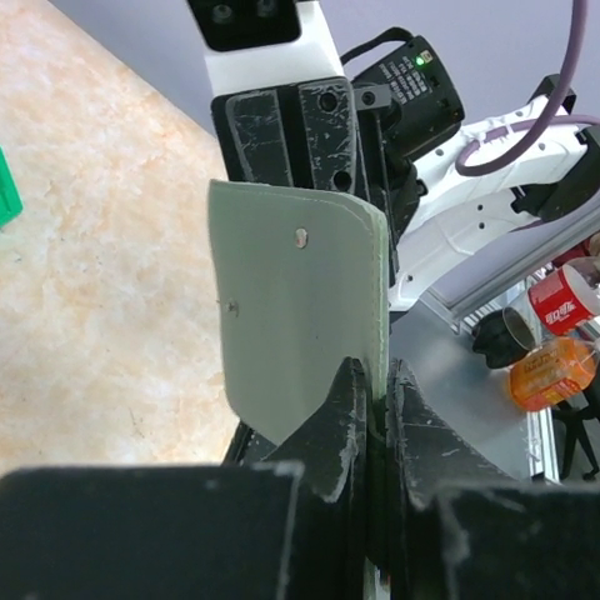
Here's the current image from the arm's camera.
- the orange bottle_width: 10.3 centimeters
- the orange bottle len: 17.5 centimeters
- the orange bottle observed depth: 97.9 centimeters
